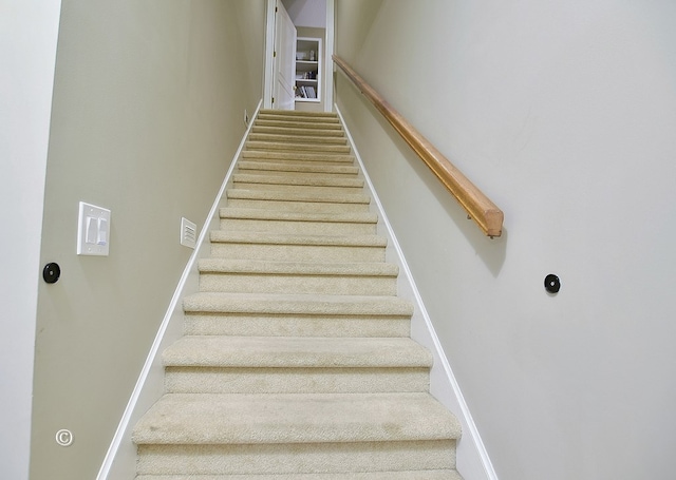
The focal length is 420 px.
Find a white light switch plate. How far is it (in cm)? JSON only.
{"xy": [93, 230], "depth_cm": 101.6}
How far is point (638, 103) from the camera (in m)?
0.783
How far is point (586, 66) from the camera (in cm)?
87.6
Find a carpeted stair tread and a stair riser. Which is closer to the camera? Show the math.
Carpeted stair tread: at (297, 419), depth ≈ 124.2 cm
Stair riser: at (294, 380), depth ≈ 141.5 cm
Compare the depths: 124.2 < 141.5
Closer: carpeted stair tread
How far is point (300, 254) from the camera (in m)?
2.022
